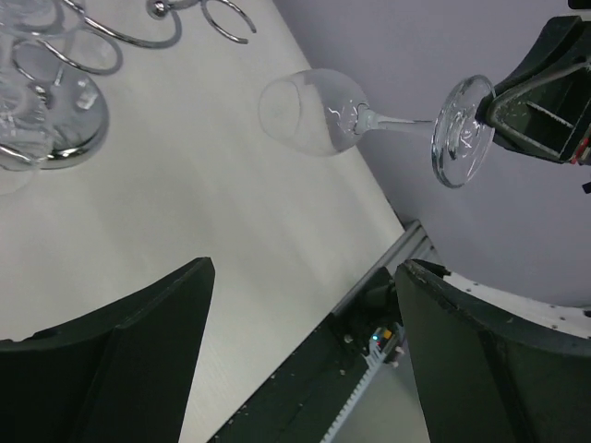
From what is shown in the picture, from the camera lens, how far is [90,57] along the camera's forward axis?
462 mm

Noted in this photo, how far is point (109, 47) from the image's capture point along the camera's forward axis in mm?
485

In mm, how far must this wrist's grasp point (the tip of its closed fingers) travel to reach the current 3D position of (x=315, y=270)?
448

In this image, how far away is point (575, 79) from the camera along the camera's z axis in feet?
0.828

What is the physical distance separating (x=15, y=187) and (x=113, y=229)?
99 millimetres

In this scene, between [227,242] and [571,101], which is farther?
[227,242]

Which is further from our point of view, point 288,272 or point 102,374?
point 288,272

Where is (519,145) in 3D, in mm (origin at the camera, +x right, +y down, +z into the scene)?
(158, -55, 257)

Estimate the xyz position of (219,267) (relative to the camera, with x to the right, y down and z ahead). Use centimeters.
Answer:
(-10.8, 6.0, 48.2)

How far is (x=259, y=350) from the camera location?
0.479 metres

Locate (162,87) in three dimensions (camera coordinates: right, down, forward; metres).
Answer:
(-0.199, -0.196, 0.521)

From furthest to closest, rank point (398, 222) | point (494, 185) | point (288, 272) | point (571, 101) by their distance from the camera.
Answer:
point (398, 222) → point (494, 185) → point (288, 272) → point (571, 101)

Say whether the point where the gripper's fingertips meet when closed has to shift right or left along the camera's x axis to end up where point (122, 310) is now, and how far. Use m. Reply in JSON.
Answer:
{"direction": "left", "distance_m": 0.046}

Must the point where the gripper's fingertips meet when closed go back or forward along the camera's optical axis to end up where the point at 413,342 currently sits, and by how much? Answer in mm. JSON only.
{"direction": "back", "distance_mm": 24}

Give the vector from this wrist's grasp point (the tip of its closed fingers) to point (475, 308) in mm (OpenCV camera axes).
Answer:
(44, 3, -57)

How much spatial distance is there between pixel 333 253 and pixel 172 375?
53.8 cm

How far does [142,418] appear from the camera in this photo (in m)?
0.087

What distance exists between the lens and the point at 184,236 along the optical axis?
46.3 centimetres

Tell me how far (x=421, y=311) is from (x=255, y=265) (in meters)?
0.419

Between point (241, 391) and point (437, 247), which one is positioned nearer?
point (241, 391)

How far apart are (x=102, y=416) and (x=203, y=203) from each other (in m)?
0.443

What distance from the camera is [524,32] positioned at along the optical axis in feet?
1.975

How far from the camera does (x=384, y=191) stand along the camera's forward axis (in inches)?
34.56

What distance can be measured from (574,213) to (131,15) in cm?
82.2

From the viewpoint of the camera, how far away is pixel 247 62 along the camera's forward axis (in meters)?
0.662

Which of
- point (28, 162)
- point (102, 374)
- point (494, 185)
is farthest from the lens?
point (494, 185)

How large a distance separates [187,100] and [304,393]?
0.458 metres
